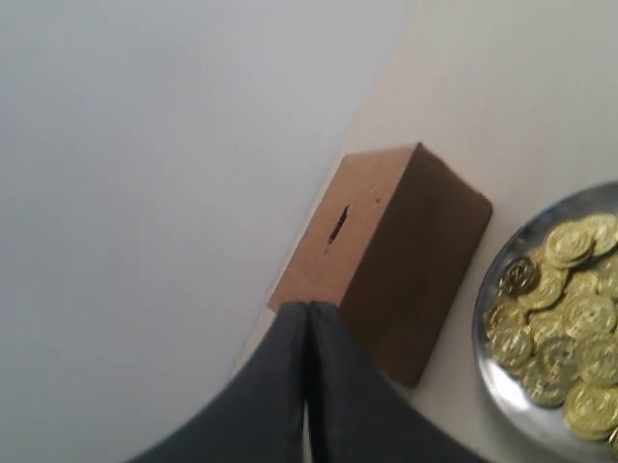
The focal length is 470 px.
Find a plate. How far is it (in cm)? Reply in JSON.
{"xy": [494, 377], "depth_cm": 34.4}
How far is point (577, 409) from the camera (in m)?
0.29
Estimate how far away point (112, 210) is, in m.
0.66
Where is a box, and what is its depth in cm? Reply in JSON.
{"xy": [386, 251], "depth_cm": 40.0}
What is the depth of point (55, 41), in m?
0.64
